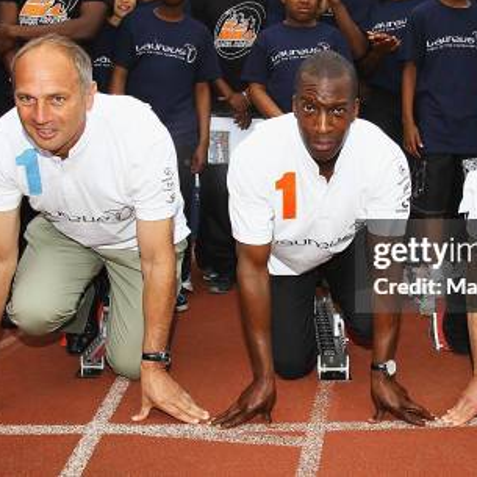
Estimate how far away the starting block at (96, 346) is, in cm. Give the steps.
Opposite edges: (100, 306), (99, 375)
True size: about 34.6 cm
Size in pixels = sqrt((100 - 99)^2 + (375 - 306)^2) = 69 px
Focal length: about 720 px
Distance from the camera = focal length * true size / size in pixels = 720 * 34.6 / 69 = 361.0 cm
